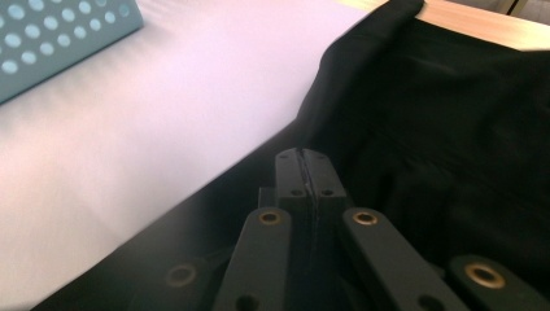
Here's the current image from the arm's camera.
Query: How far is point column 459, row 161 from point column 232, row 206? Use cm.
Result: 12.9 cm
Query: Checking: how far is point column 17, row 39 from point column 170, row 175? Use cm.
Result: 17.3 cm
Query: How far from the camera would you say point column 43, row 263 is? Use cm.
Result: 15.3 cm
Query: checking depth order, point column 459, row 161 or point column 231, row 84 nearer the camera?
Result: Point column 459, row 161
Query: Out of point column 17, row 39 and point column 170, row 175, which one is the farther away?
Result: Point column 17, row 39
Query: Tell me the distance between point column 231, row 84 and point column 43, row 263. Use cm.
Result: 16.4 cm
